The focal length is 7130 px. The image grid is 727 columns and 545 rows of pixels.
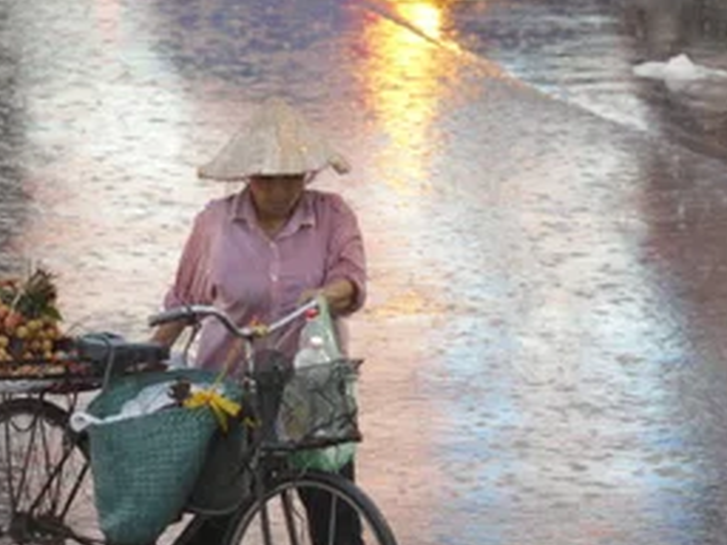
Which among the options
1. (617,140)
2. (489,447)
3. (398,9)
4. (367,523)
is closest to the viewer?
(367,523)

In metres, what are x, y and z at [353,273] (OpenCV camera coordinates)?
(-0.02, 0.00, 17.85)

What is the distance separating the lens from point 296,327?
17.6m

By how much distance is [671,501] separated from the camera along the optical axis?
67.4 feet

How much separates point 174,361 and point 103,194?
29.7ft

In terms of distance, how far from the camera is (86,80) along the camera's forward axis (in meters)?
32.5

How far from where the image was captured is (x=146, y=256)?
26240mm

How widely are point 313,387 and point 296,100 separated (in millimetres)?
15075

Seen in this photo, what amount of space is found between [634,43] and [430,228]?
748 centimetres

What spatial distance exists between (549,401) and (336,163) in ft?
17.1

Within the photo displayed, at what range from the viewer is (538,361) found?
932 inches

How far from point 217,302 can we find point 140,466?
3.44 feet

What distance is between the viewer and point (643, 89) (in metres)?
32.6

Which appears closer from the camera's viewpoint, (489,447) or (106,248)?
(489,447)

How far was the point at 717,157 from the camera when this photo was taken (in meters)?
30.0

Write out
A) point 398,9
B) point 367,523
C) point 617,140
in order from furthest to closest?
1. point 398,9
2. point 617,140
3. point 367,523

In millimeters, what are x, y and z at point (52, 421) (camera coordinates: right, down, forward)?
(-786, 377, 18001)

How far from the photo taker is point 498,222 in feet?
90.4

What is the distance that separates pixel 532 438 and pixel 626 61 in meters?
12.1

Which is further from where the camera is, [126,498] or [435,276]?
[435,276]

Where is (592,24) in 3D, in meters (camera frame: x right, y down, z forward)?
(1.14, -1.24, 35.57)

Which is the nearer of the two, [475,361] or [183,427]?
[183,427]

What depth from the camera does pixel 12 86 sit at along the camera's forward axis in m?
32.2
